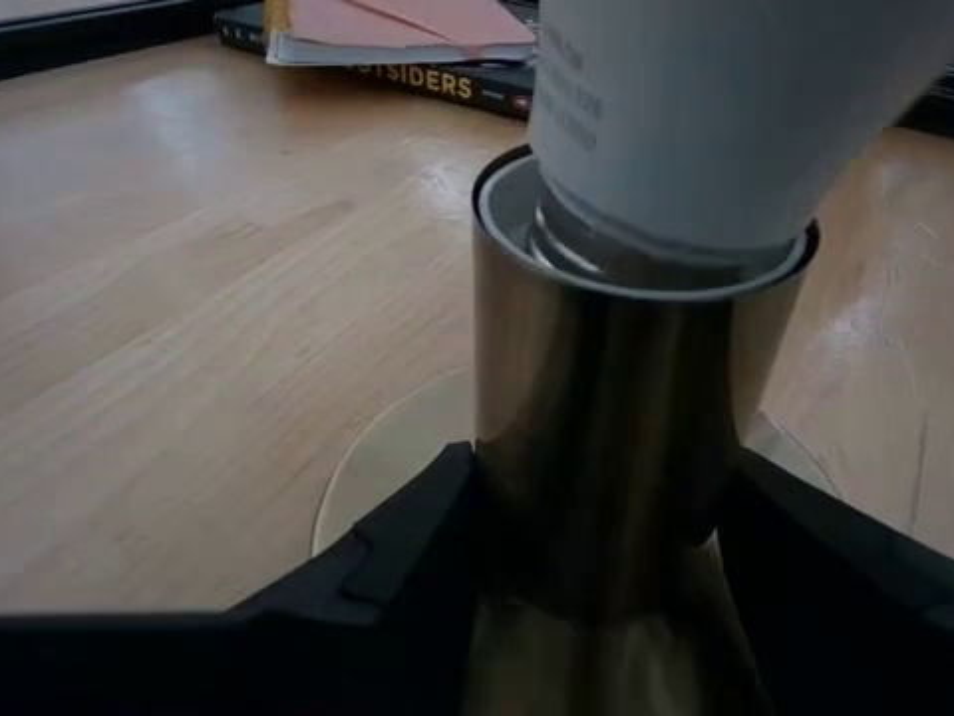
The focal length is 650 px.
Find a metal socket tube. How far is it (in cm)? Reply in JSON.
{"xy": [623, 366], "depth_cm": 6.8}
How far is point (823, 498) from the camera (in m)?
0.08
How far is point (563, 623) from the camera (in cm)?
10.5
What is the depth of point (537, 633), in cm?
10.4
